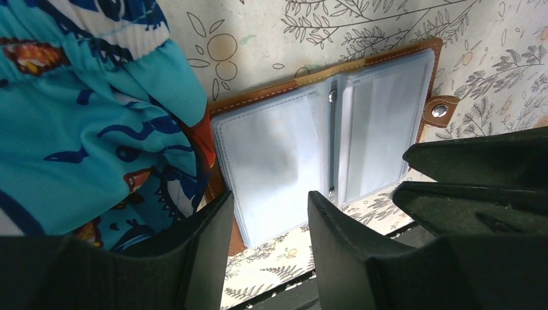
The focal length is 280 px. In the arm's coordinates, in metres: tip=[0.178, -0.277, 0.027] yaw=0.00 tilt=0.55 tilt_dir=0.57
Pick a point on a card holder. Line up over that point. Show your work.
Card holder: at (315, 134)
Where the gripper would land: (264, 184)
Gap right in the image: about 0.032 m
Gap up in the image: about 0.023 m
Image right, in the arm's axes = (cos(yaw), sin(yaw)) = (cos(0.00), sin(0.00)) = (1.000, 0.000)
Image up, in the arm's axes = (-sin(yaw), cos(yaw)) = (0.000, 1.000)
Move = gap right * image right + gap up * image up = 0.032 * (1.000, 0.000) + 0.023 * (0.000, 1.000) = (0.032, 0.023) m
Target = tip + move = (0.178, -0.277) + (0.032, 0.023) = (0.210, -0.254) m
Length of the move = sqrt(0.032^2 + 0.023^2) = 0.039 m
Already lined up (within 0.02 m)? 0.039 >= 0.02, so no
